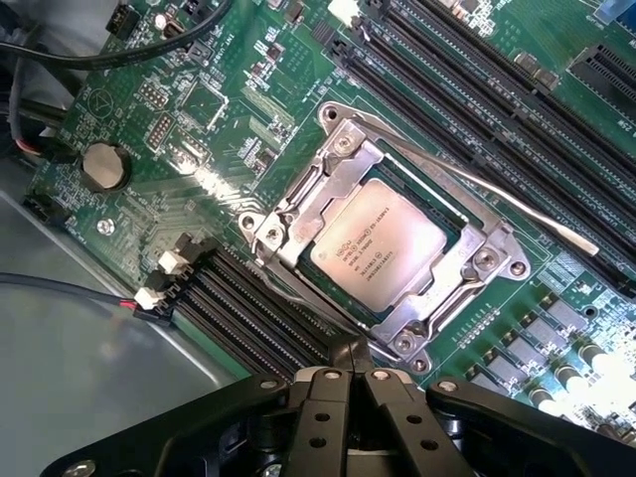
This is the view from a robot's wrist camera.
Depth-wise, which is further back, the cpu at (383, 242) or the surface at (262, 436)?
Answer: cpu at (383, 242)
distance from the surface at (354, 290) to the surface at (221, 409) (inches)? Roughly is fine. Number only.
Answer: 3
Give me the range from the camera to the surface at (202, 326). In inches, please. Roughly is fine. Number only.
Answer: 7
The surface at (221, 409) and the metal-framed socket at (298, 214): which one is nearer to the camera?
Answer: surface at (221, 409)
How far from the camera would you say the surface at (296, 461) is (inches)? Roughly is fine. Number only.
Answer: 3
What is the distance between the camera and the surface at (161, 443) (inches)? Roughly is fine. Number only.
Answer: 3
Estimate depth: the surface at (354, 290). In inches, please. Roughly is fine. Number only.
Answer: 6
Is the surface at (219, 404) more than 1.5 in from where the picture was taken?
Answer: Yep.
